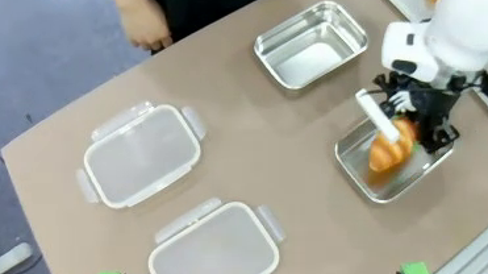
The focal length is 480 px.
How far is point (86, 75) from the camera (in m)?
1.88
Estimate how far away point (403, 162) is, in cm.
77.6
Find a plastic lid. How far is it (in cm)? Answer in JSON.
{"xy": [141, 157], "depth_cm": 79.0}
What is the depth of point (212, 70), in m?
0.86
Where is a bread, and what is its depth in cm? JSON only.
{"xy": [387, 161], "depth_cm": 69.5}
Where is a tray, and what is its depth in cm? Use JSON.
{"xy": [322, 38], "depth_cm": 88.3}
